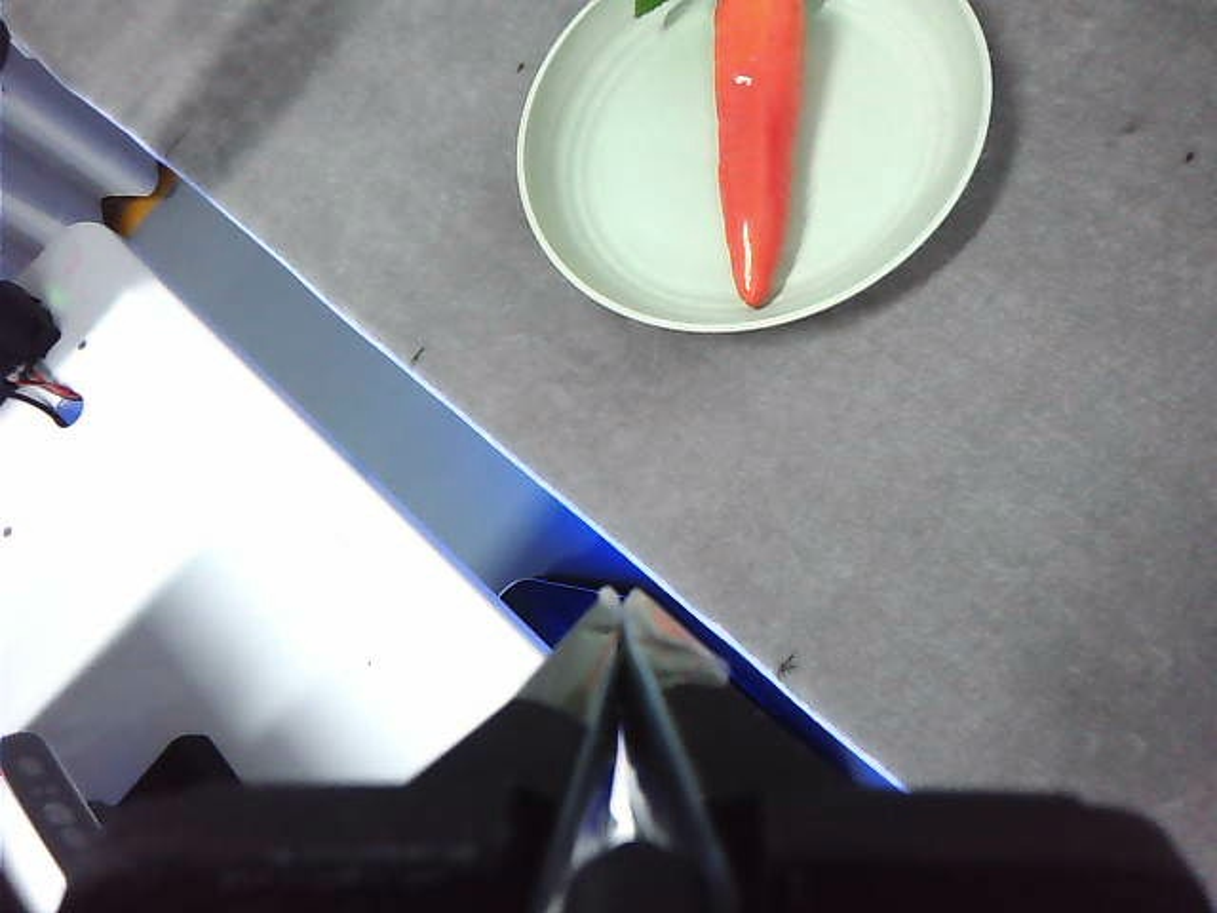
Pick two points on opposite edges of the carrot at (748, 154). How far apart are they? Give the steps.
True size ≈ 3.1 cm
Opposite edges: (717, 154), (792, 154)
Size in pixels = 792 - 717 = 75 px
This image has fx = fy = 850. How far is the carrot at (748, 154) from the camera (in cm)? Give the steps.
Distance = focal length × true size / size in pixels = 850 × 3.1 / 75 = 35.1 cm
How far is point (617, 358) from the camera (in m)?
0.374
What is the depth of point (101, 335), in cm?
45.9
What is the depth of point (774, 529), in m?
0.334
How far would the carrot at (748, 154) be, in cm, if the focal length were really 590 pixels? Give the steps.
Distance = focal length × true size / size in pixels = 590 × 3.1 / 75 = 24.4 cm
